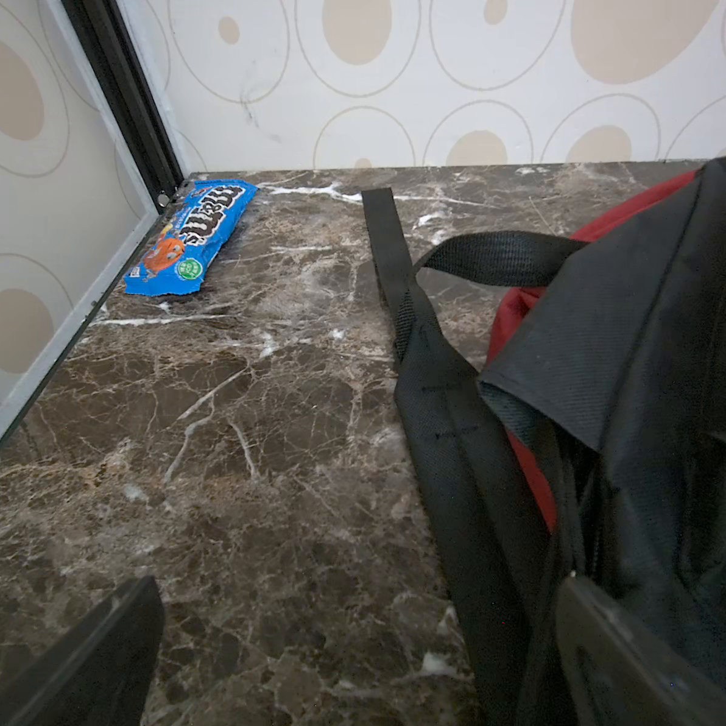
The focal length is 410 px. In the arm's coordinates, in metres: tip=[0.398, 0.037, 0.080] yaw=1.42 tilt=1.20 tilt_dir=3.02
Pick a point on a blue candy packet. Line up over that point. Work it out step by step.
Blue candy packet: at (175, 262)
Spot straight below the gripper: (372, 653)
Offset right in the picture ≈ -0.129 m
Offset up in the picture ≈ 0.211 m
Picture right, in the arm's axes = (cos(yaw), sin(yaw)) = (cos(1.42), sin(1.42)) = (0.150, 0.989)
Picture up, in the arm's axes = (-sin(yaw), cos(yaw)) = (-0.989, 0.150)
Move = offset right × picture right + offset up × picture up = -0.129 × (0.150, 0.989) + 0.211 × (-0.989, 0.150) = (-0.228, -0.096) m
Goal = tip + move = (0.398, 0.037) + (-0.228, -0.096) = (0.170, -0.059) m
Distance to move = √((-0.228)² + (-0.096)²) = 0.247 m
Lined up before the move (within 0.02 m)? 0.247 ≥ 0.02, so no
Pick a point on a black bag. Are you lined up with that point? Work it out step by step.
Black bag: at (642, 382)
Spot straight below the gripper: (372, 653)
Offset right in the picture ≈ 0.098 m
Offset up in the picture ≈ 0.063 m
Picture right, in the arm's axes = (cos(yaw), sin(yaw)) = (cos(1.42), sin(1.42)) = (0.150, 0.989)
Picture up, in the arm's axes = (-sin(yaw), cos(yaw)) = (-0.989, 0.150)
Move = offset right × picture right + offset up × picture up = 0.098 × (0.150, 0.989) + 0.063 × (-0.989, 0.150) = (-0.048, 0.106) m
Goal = tip + move = (0.398, 0.037) + (-0.048, 0.106) = (0.350, 0.143) m
Distance to move = √((-0.048)² + 0.106²) = 0.116 m
Lined up (within 0.02 m)? 0.116 ≥ 0.02, so no
